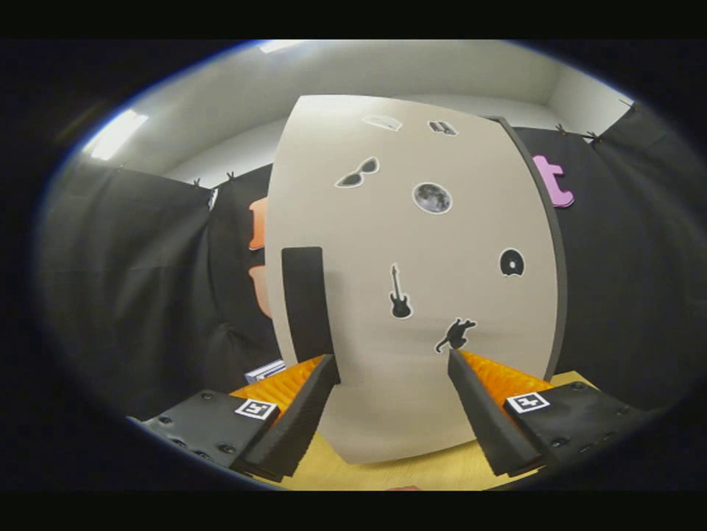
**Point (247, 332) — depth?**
It's 102.0 centimeters away.

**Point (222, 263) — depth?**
It's 108.3 centimeters away.

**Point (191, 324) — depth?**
It's 94.1 centimeters away.

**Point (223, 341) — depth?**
It's 99.9 centimeters away.

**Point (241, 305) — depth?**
It's 103.9 centimeters away.

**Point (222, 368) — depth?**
It's 95.1 centimeters away.

